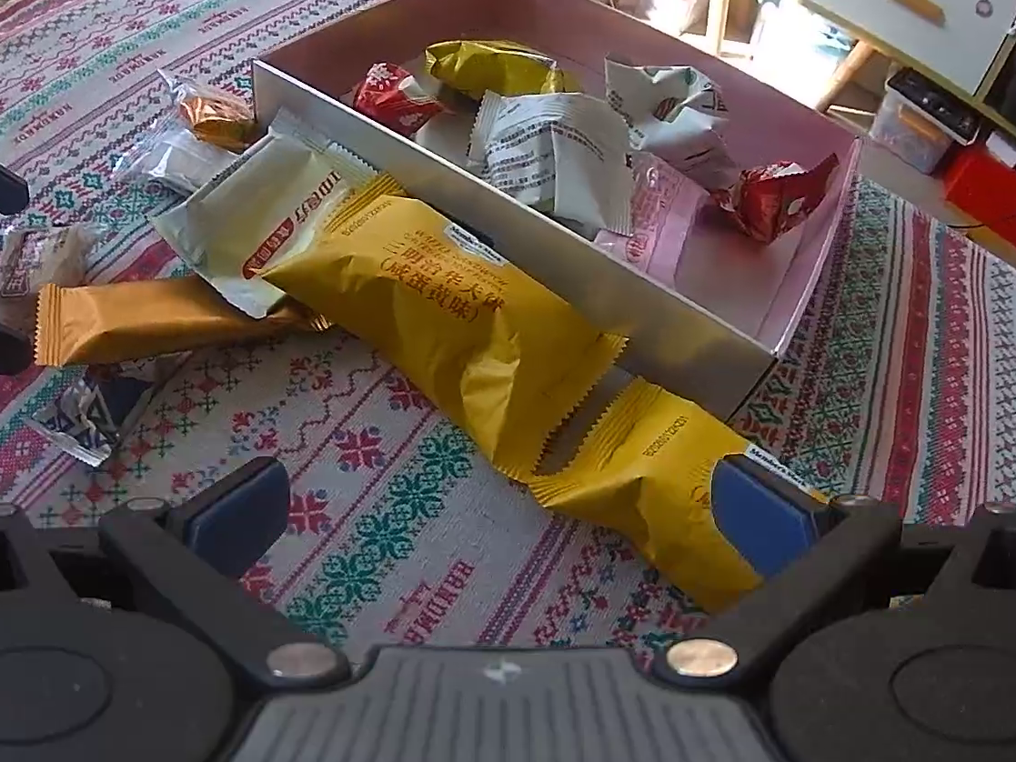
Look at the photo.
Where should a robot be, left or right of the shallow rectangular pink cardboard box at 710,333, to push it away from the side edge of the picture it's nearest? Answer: right
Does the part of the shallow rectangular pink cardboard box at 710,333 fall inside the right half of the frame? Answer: yes
